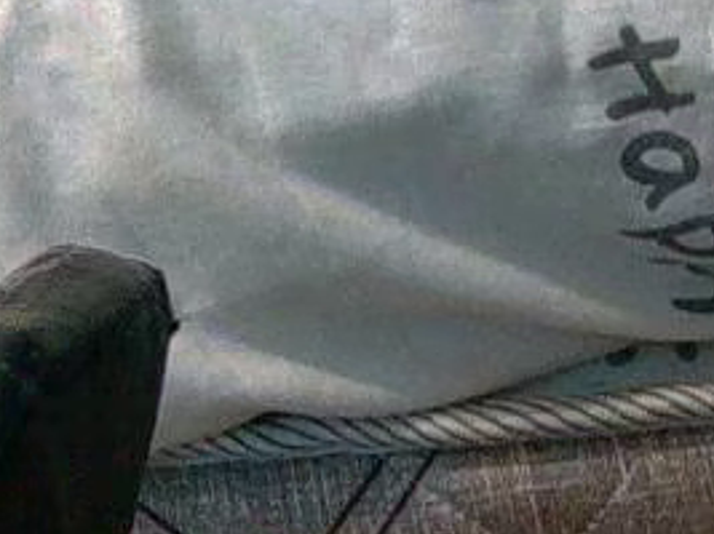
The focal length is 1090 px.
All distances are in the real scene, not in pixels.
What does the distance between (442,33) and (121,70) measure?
5.9 cm

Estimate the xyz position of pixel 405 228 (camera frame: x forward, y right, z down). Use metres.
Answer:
(0.208, 0.010, -0.007)

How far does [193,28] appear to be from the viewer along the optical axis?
0.653 ft

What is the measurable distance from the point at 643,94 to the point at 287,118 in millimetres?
64

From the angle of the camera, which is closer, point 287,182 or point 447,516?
point 287,182

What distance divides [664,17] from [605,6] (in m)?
0.010

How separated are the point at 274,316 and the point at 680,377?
0.309 ft

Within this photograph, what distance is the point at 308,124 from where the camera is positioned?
0.655ft

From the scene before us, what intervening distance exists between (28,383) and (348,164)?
5.28 inches

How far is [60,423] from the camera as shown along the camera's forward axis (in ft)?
0.248

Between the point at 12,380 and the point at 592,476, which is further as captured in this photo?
the point at 592,476

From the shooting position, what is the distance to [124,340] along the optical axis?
0.089 m

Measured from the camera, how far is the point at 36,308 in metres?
0.081

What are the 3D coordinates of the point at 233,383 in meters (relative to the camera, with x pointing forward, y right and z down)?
(0.219, -0.024, 0.023)

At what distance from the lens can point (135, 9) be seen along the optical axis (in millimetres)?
201

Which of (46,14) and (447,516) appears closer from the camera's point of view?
(46,14)

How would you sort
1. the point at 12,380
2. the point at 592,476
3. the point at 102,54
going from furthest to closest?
the point at 592,476 > the point at 102,54 > the point at 12,380

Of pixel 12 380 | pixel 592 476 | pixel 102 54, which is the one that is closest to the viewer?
pixel 12 380

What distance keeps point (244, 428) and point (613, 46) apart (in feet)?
0.359

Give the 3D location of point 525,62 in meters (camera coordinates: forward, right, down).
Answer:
(0.190, 0.030, -0.036)

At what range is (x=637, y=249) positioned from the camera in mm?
213

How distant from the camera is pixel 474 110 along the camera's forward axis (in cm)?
19.5

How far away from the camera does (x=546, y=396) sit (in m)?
0.236
